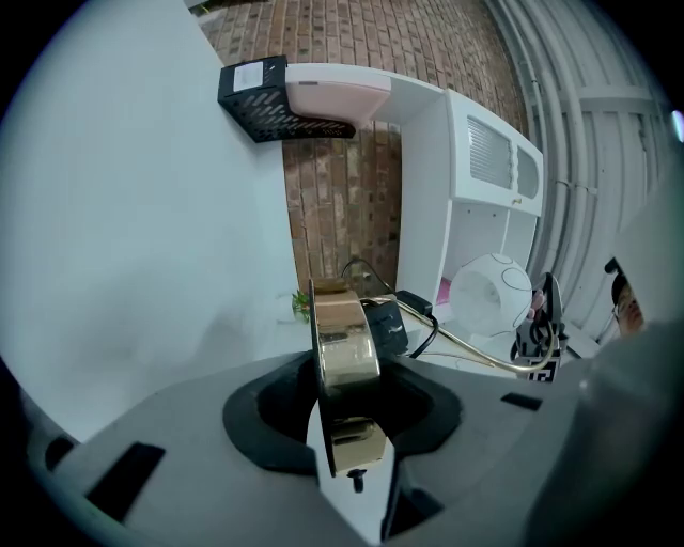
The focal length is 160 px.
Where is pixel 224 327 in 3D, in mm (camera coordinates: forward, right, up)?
(231, -199, -93)

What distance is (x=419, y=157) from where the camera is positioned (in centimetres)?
42.2

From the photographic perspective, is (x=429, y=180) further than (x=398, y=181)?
No

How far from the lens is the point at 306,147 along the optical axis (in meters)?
0.499

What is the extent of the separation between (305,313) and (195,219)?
42.4 cm

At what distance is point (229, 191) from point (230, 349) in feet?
1.006

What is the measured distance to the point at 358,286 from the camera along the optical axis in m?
0.771

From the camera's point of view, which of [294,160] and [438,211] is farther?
[294,160]

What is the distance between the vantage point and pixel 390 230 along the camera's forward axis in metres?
0.687

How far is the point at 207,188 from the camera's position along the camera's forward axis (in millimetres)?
200

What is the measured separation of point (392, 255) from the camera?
0.739 m

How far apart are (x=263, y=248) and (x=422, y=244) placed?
0.517 meters

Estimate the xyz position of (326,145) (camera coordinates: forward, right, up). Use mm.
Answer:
(508, -59, 472)

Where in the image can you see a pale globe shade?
(494,290)

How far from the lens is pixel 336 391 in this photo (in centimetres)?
7.4

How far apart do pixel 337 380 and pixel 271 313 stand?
479 mm

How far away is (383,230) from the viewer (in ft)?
2.232

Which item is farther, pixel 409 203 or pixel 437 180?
pixel 409 203
